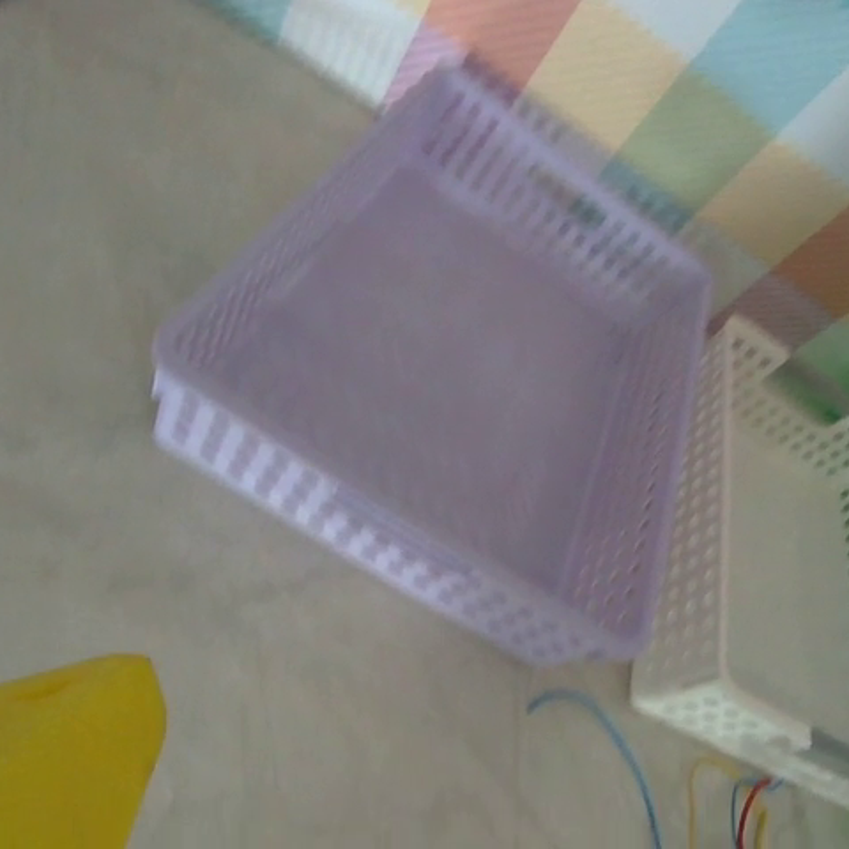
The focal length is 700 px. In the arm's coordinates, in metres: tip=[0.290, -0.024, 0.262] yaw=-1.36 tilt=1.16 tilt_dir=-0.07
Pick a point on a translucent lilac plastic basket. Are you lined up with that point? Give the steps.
Translucent lilac plastic basket: pixel (439, 370)
Spot straight below the gripper: (160, 842)
Offset right in the image ≈ 0.098 m
Offset up in the image ≈ 0.265 m
Image right, in the arm's axes = (cos(yaw), sin(yaw)) = (cos(-1.36), sin(-1.36)) = (0.209, -0.978)
Image up, in the arm's axes = (-sin(yaw), cos(yaw)) = (0.978, 0.209)
Move = offset right × image right + offset up × image up = 0.098 × (0.209, -0.978) + 0.265 × (0.978, 0.209) = (0.280, -0.040) m
Goal = tip + move = (0.290, -0.024) + (0.280, -0.040) = (0.570, -0.064) m
Length of the move = √(0.280² + (-0.040)²) = 0.283 m
Lined up (within 0.02 m)? 0.283 ≥ 0.02, so no
